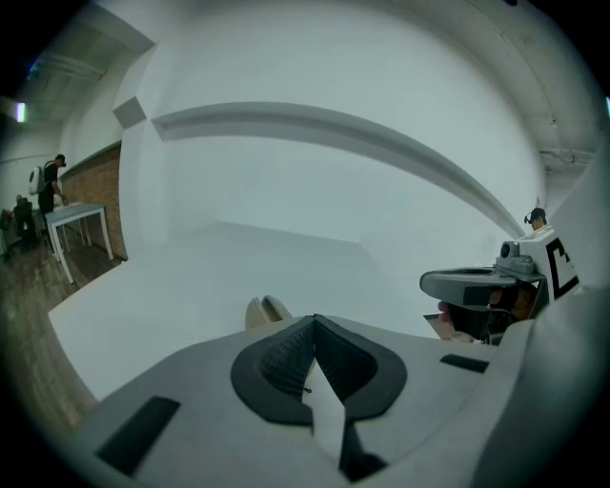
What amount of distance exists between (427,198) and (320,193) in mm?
804

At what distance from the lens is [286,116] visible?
71.0cm

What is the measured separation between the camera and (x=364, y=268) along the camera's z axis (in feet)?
2.130

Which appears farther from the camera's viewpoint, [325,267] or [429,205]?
[429,205]

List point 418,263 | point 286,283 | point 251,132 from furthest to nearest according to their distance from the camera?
point 418,263 > point 251,132 > point 286,283

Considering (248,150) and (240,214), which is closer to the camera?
(248,150)

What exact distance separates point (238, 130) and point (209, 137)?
0.231m

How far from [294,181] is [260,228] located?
382 millimetres

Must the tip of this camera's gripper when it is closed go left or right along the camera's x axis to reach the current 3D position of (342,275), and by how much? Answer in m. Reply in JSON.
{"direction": "right", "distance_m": 0.122}

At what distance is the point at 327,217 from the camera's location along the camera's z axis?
3.074 ft

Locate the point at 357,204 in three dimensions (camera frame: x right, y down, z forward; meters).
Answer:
(0.316, -0.258, 0.903)

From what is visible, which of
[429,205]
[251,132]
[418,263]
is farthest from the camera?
[418,263]

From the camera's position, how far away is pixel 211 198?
34.89 inches

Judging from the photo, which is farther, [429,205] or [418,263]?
[418,263]

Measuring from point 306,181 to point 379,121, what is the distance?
0.554m

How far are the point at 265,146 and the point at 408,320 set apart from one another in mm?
1100

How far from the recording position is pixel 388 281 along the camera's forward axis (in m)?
0.565

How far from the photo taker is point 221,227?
83.4 cm

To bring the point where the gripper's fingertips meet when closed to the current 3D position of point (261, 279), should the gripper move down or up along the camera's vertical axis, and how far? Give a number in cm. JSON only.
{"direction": "down", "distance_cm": 6.2}

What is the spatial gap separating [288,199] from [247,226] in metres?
0.332

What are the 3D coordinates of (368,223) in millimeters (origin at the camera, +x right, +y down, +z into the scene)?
(404, -139, 947)

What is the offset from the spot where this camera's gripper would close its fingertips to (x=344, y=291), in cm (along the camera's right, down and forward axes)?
(10.8, 10.6, 35.2)

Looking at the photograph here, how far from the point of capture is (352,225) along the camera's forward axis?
954 millimetres

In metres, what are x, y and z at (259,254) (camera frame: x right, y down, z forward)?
(-0.212, 0.048, 0.592)

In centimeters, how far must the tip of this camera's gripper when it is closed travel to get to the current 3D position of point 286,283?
35.4

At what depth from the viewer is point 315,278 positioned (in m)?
0.504

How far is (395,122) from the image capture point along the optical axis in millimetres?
597
